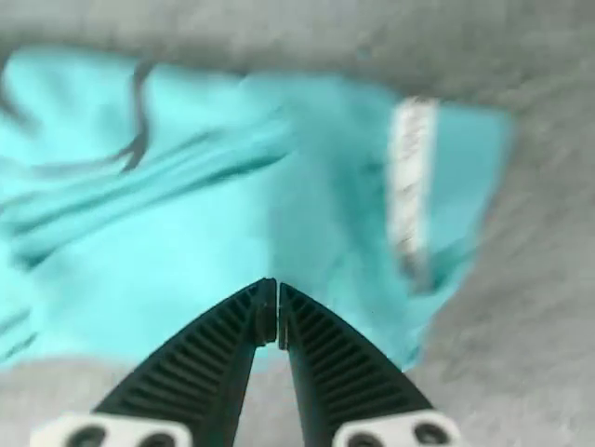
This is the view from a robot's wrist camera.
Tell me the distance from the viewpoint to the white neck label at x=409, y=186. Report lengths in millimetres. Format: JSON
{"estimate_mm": 135}
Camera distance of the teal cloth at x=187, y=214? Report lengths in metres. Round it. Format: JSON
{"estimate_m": 0.14}
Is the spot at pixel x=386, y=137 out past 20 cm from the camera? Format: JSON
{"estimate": false}
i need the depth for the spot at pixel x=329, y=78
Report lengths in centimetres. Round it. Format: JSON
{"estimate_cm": 13}
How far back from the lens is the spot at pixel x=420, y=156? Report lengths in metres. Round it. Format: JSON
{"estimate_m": 0.13}
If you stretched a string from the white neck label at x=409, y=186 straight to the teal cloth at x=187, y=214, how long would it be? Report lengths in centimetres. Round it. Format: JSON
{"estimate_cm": 7}
